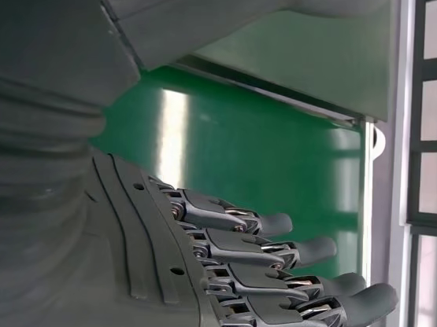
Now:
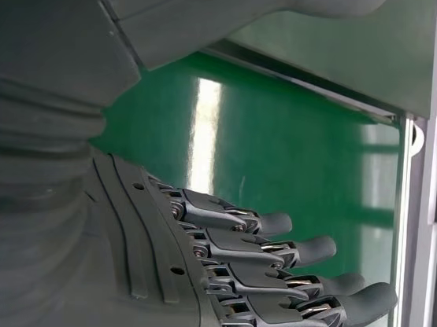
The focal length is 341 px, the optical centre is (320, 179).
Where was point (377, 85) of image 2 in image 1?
[336, 90]
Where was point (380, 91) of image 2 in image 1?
[339, 96]
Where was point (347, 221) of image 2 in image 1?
[313, 227]
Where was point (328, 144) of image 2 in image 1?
[290, 150]
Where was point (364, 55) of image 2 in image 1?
[321, 61]
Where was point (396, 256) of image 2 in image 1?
[365, 260]
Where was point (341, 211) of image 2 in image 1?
[306, 218]
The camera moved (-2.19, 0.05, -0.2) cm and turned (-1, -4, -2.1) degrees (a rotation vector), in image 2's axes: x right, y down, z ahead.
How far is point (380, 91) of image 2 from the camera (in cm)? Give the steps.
Match in image 1: (339, 96)
Lens distortion: small
Without the rotation = (339, 96) rotated by (1, 4, 2.1) degrees = (366, 90)
Disparity in x = 366 − 380 = -14 px
Pixels from centre = 366 − 320 = 46 px
Depth = (focal length × move right − pixels from centre × move ahead) / disparity = (341 × (-2.19) − 46 × (-0.2)) / (-14) = (-746.79 − (-9.2)) / (-14) = -737.59 / (-14) = 52.7 cm
